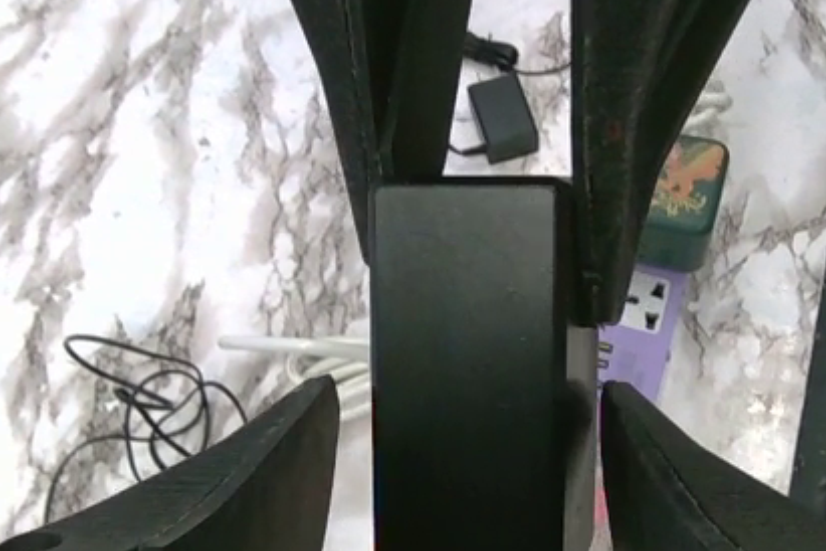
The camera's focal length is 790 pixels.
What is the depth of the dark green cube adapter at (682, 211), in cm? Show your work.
True span ≈ 7.3 cm
Edge pixels: (666, 268), (703, 140)
Apparent span = sqrt((703 - 666)^2 + (268 - 140)^2) = 133 px
Depth = focal length * true span / apparent span = 790 * 7.3 / 133 = 43.4 cm
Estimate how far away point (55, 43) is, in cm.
57.8
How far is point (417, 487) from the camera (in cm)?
12.1
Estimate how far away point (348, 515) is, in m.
0.449
